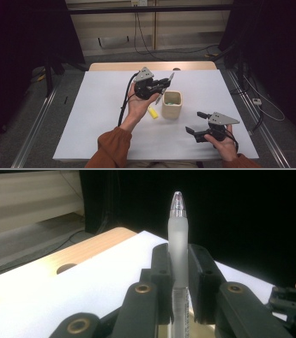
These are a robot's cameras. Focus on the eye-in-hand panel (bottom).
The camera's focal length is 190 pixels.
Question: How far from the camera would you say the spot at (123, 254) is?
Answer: 0.464 metres

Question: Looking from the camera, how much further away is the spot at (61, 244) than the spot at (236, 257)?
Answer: 0.847 metres

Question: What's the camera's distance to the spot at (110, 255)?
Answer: 0.455 metres

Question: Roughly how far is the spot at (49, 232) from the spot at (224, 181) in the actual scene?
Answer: 1.605 metres

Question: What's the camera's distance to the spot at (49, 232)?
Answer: 1.763 metres

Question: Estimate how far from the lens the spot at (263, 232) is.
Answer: 0.664 metres

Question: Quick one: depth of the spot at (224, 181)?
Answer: 0.707 metres

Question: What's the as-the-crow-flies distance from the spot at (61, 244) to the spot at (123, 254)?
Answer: 1.346 metres

